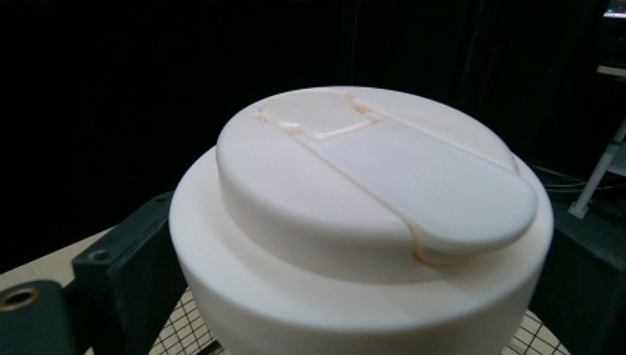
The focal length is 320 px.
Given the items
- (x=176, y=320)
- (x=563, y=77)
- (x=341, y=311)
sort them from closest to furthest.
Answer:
1. (x=341, y=311)
2. (x=176, y=320)
3. (x=563, y=77)

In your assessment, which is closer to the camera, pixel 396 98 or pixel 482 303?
pixel 482 303

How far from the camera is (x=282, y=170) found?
62 mm

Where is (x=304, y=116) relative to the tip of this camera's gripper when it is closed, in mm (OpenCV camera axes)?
(-11, -22, -33)

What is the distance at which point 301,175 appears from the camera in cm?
6.1

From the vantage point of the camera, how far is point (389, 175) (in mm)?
61

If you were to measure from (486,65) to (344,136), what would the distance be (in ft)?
6.187

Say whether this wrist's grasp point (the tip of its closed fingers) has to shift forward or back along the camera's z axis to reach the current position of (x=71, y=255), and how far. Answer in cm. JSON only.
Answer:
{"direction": "forward", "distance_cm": 31.7}

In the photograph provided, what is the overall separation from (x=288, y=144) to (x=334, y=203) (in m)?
0.020

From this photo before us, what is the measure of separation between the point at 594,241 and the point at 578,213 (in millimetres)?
1925

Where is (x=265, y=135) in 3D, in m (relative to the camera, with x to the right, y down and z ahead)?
(-0.011, -0.009, 0.072)

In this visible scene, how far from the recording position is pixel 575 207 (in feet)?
5.094

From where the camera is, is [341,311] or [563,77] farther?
[563,77]

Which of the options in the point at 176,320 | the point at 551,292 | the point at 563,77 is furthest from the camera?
the point at 563,77

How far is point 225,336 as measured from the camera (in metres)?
0.059

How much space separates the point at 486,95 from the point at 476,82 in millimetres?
89

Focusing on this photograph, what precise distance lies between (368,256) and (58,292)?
0.178 feet

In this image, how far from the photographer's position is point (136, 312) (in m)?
0.066

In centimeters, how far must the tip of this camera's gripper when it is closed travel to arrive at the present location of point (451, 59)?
143.8

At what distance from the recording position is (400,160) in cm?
6.5

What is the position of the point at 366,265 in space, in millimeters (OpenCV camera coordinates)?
(9, 14, 52)

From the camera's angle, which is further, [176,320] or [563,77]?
[563,77]

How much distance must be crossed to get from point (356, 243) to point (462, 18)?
1467 millimetres

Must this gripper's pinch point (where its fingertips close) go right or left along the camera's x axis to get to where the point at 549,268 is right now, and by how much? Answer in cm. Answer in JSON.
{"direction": "right", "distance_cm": 4.5}

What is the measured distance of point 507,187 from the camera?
0.060 m

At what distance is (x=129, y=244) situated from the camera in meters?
0.064

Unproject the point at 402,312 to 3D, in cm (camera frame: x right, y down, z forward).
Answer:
(1.4, 2.1, 4.9)
